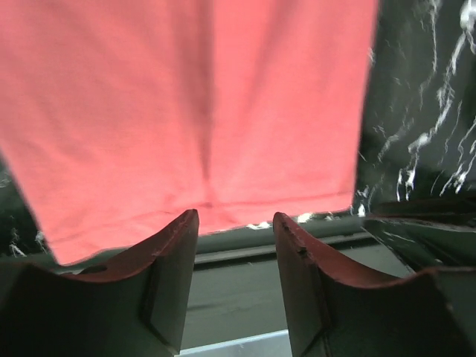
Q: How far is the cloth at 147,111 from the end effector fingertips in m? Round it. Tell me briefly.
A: Close to 0.10 m.
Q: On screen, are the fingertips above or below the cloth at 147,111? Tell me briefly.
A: In the frame, the fingertips are below the cloth at 147,111.
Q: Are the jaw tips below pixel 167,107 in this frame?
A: Yes.
